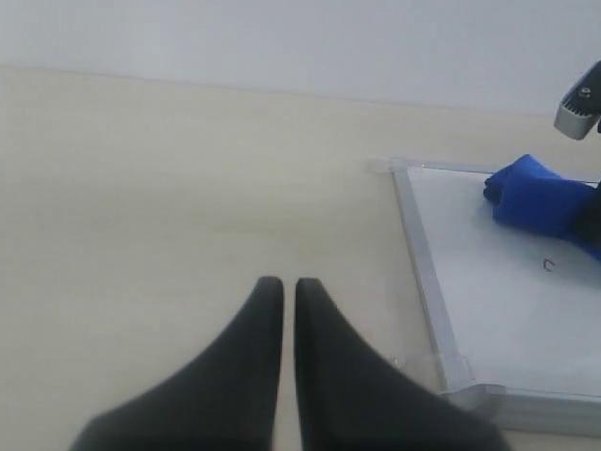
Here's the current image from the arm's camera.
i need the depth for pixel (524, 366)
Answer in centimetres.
Close to 31.0 centimetres.

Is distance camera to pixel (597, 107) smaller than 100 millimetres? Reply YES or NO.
NO.

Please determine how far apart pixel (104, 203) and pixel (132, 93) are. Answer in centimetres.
Roughly 24.8 centimetres.

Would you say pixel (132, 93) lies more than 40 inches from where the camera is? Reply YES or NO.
NO.

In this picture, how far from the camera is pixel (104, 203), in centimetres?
Maybe 42.9 centimetres.

